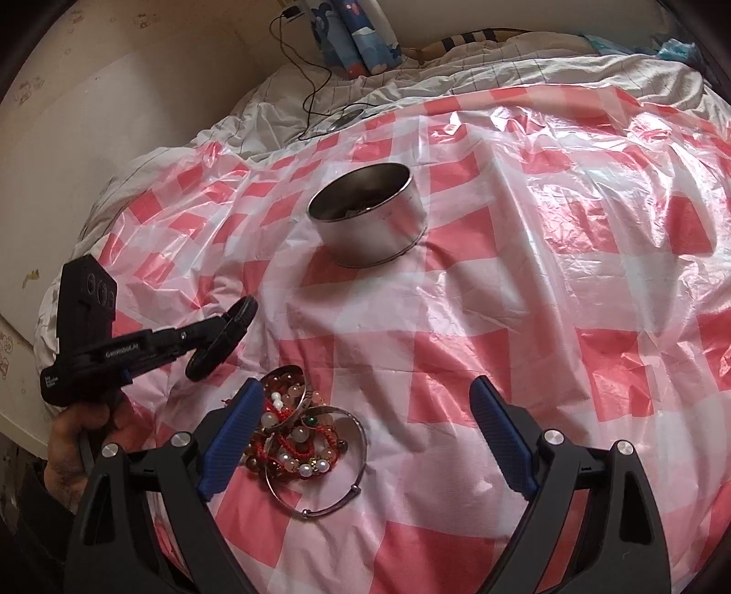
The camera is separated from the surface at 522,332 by 13.2 centimeters.
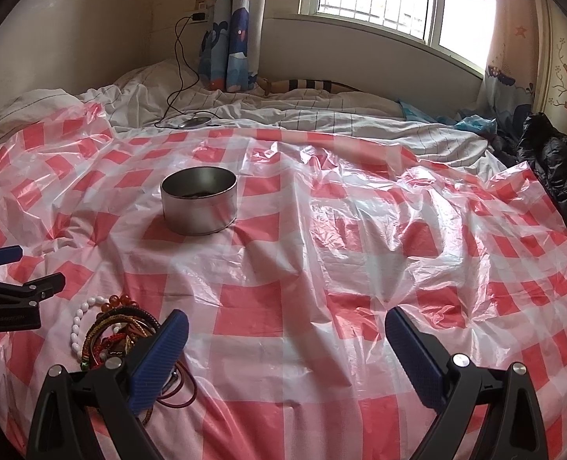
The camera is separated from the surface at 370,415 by 11.6 centimeters.
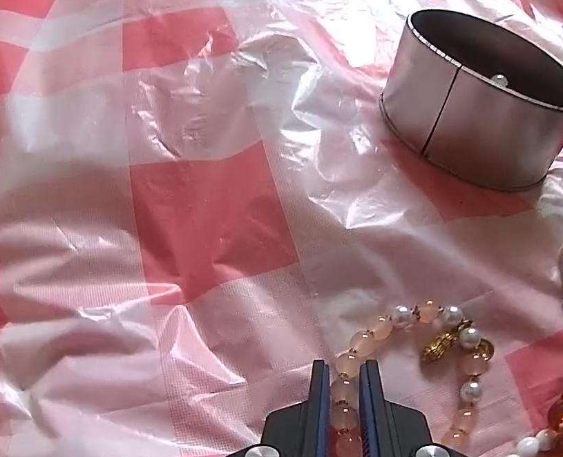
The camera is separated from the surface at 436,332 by 13.3 centimeters.
